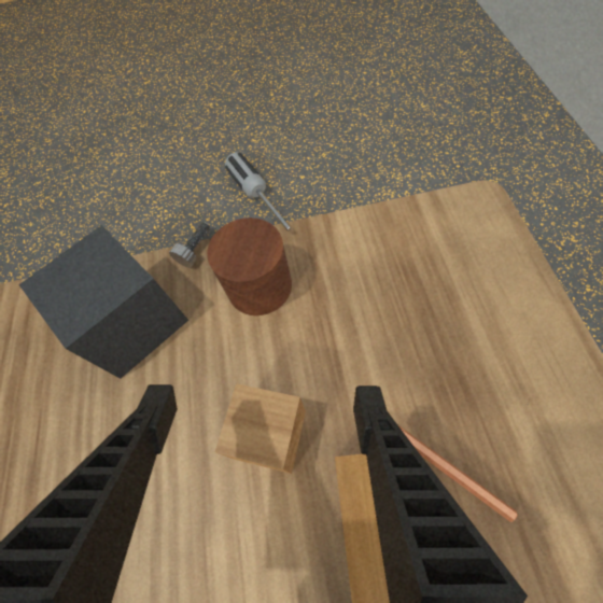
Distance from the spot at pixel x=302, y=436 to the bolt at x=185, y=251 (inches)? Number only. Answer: 6.0
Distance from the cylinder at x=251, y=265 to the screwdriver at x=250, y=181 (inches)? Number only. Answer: 4.1
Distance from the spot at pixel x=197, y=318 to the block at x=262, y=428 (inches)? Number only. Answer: 4.2
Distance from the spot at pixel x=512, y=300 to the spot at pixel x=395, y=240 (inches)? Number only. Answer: 3.5
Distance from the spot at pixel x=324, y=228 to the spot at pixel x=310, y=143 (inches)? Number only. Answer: 3.8
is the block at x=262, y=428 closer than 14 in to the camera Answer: Yes
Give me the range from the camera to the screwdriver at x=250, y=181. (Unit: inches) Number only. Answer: 12.1
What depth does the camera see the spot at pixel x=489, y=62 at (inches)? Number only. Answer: 14.7
